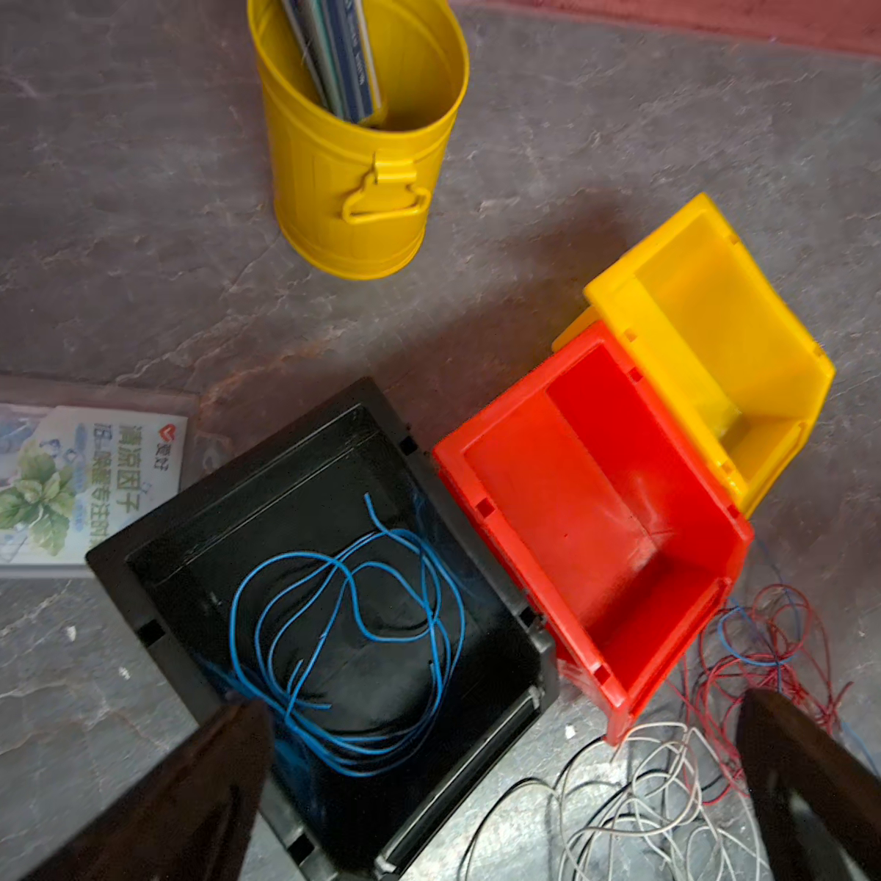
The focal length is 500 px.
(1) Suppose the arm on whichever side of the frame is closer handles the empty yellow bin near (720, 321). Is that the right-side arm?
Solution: Yes
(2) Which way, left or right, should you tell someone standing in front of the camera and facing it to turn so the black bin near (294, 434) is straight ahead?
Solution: Right
